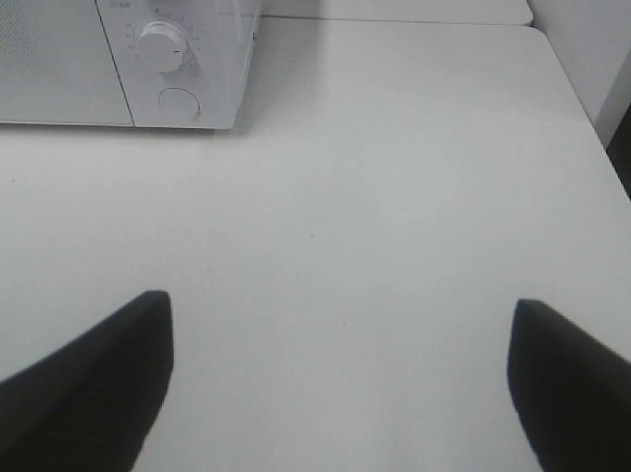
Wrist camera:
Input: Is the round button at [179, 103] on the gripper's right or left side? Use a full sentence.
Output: To bring the tool in line with the round button at [179, 103], nudge it left.
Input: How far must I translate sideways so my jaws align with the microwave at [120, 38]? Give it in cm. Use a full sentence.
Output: The horizontal offset in the image from the tool tip to the microwave is 17.8 cm to the left.
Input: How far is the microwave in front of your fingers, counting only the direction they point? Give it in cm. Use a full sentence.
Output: The microwave lies ahead of the gripper tips, along the gripper axis, by 36.5 cm.
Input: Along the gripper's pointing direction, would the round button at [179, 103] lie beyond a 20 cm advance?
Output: yes
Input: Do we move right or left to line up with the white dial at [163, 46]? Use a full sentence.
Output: The white dial at [163, 46] is positioned to the gripper's left.
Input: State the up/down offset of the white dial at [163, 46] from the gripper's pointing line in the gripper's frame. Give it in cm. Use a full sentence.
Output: The up/down offset of the white dial at [163, 46] from the tool axis, in the gripper's own frame, is 2.5 cm up.
